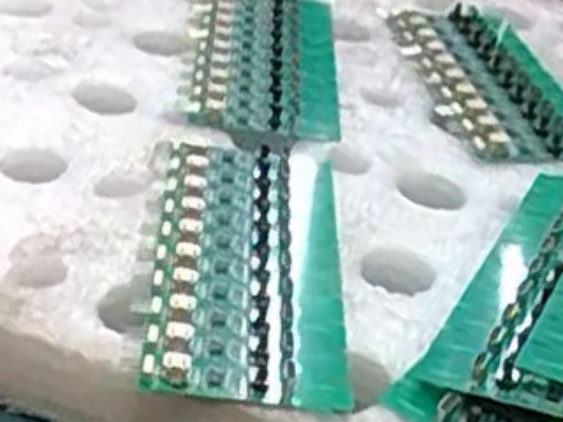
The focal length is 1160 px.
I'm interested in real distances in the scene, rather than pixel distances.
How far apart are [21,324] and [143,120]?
5.40 inches

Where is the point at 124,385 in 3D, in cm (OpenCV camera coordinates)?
(-4.7, 5.2, 34.1)

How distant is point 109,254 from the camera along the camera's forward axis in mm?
383

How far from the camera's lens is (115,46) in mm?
518

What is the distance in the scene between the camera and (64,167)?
1.411 ft

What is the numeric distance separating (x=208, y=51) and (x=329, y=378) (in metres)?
0.207

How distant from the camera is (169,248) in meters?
0.385

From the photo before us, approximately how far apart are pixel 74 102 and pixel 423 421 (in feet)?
0.693

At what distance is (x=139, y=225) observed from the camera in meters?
0.399

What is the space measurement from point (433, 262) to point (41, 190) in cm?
14.2

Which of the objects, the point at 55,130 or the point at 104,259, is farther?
the point at 55,130

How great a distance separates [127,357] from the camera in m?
0.342

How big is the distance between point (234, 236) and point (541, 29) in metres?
0.263

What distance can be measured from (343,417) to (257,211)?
10.0 cm

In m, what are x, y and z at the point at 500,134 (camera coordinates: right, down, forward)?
(0.090, -0.031, 0.480)

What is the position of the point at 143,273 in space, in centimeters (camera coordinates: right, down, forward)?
(-4.5, 2.0, 37.3)

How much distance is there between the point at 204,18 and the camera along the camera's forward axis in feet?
1.764

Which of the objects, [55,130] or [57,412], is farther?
[55,130]

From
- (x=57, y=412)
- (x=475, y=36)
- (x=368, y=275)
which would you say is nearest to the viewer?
(x=57, y=412)

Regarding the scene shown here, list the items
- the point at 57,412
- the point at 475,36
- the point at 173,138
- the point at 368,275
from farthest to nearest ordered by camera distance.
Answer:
1. the point at 475,36
2. the point at 173,138
3. the point at 368,275
4. the point at 57,412

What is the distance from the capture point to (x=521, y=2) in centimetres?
62.0

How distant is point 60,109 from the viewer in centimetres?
46.4

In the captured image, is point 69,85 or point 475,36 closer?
point 69,85
